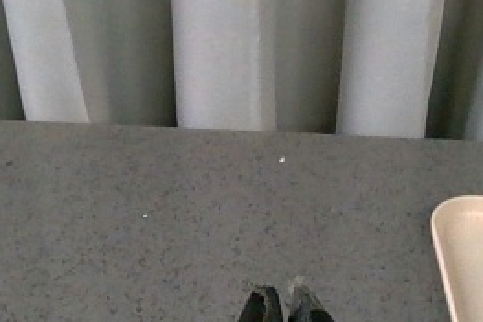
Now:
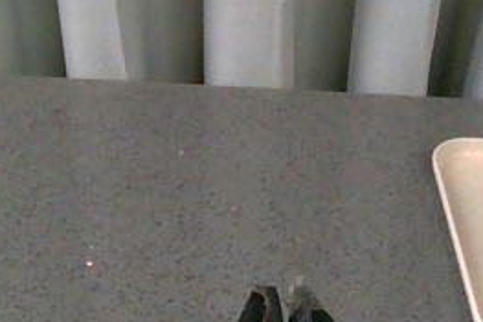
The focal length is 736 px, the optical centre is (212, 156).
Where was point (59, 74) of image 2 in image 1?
[15, 118]
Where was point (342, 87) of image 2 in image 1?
[329, 132]
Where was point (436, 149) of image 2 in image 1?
[435, 210]
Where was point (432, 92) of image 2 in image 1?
[430, 135]
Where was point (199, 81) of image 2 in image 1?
[169, 126]
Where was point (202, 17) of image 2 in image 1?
[172, 52]
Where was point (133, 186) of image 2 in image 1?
[86, 261]
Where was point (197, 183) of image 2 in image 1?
[160, 255]
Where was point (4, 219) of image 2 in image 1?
out of view
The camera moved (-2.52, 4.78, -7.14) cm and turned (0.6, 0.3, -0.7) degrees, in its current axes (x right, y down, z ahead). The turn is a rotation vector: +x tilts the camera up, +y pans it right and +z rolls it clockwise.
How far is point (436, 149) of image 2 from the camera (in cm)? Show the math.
In image 1: (435, 210)
Lens distortion: small
Without the rotation = (435, 210) rotated by (-0.6, -0.3, 0.7) degrees = (430, 220)
Disparity in y = 220 - 149 = 71 px
Pixels from centre = 220 - 156 = 64 px
Depth = (focal length * move down - pixels from centre * move ahead) / disparity = (736 * 4.78 - 64 * (-7.14)) / 71 = (3518.08 - (-456.96)) / 71 = 3975.04 / 71 = 56.0 cm
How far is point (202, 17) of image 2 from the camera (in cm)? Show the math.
In image 1: (172, 52)
Lens distortion: small
Without the rotation = (172, 52) rotated by (-0.6, -0.3, 0.7) degrees = (169, 59)
Disparity in y = 59 - 17 = 42 px
Pixels from centre = 59 - 156 = -97 px
Depth = (focal length * move down - pixels from centre * move ahead) / disparity = (736 * 4.78 - (-97) * (-7.14)) / 42 = (3518.08 - 692.58) / 42 = 2825.5 / 42 = 67.3 cm
